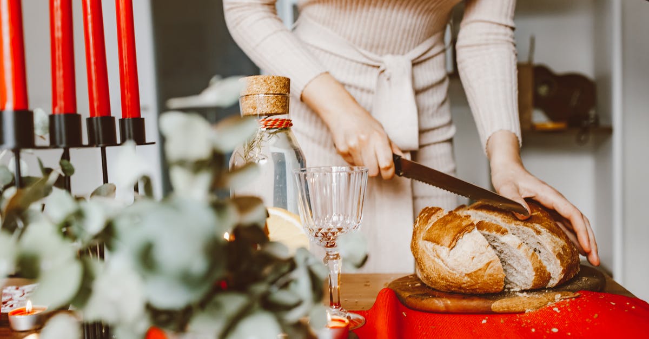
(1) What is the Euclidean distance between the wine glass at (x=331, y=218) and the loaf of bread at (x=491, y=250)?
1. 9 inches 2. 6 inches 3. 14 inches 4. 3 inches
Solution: 1.
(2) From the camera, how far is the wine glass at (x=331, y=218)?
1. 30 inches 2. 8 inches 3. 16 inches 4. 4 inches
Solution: 1.
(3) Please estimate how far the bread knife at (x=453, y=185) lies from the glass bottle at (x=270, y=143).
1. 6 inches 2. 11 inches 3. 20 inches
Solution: 2.
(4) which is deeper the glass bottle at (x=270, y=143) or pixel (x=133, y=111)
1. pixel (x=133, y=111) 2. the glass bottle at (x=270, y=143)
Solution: 2.
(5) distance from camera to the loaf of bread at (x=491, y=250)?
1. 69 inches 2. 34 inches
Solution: 2.
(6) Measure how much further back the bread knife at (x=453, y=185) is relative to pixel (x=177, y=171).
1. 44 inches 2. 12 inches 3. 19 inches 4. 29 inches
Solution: 3.
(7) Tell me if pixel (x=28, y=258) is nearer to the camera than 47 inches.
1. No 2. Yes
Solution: 2.
